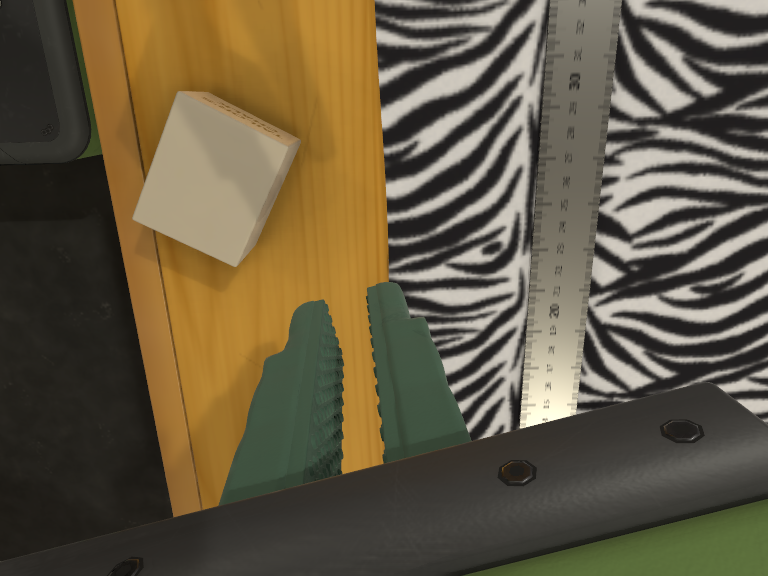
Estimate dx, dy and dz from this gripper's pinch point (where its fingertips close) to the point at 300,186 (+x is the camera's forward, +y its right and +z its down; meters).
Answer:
(0.049, -0.026, -0.057)

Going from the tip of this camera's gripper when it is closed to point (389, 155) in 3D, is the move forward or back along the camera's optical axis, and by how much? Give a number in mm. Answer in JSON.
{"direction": "forward", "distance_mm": 44}

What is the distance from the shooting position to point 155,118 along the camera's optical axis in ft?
0.74

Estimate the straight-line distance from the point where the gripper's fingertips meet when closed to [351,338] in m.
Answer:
0.07

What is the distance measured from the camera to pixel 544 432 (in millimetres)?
72

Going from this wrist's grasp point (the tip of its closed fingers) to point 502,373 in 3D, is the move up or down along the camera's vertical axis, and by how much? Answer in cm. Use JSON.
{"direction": "down", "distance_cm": 3.0}

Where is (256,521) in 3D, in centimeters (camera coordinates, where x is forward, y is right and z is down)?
(7.0, -1.7, 3.0)

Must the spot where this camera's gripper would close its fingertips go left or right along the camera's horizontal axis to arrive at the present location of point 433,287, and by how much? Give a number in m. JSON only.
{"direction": "right", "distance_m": 0.033}

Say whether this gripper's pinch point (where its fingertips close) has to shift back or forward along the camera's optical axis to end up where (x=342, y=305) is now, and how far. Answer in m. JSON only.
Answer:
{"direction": "forward", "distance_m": 0.068}

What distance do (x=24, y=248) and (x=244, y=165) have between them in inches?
41.19

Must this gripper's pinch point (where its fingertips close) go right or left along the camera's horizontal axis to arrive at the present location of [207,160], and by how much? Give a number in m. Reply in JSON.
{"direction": "left", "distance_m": 0.055}

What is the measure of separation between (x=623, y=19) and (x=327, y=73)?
119mm

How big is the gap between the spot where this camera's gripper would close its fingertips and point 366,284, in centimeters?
6.6

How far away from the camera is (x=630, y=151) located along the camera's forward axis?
8.99 inches

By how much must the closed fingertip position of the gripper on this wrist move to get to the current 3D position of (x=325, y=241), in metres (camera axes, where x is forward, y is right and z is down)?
(0.057, -0.016, -0.033)

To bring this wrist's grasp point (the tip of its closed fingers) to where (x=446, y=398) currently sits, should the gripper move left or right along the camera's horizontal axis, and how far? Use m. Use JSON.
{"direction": "right", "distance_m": 0.022}

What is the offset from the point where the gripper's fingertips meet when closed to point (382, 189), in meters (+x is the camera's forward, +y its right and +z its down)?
(0.050, 0.010, -0.055)

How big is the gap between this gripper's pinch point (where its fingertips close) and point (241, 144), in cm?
7.7

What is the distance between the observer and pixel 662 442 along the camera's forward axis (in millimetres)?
65

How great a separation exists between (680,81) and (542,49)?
2.32 inches
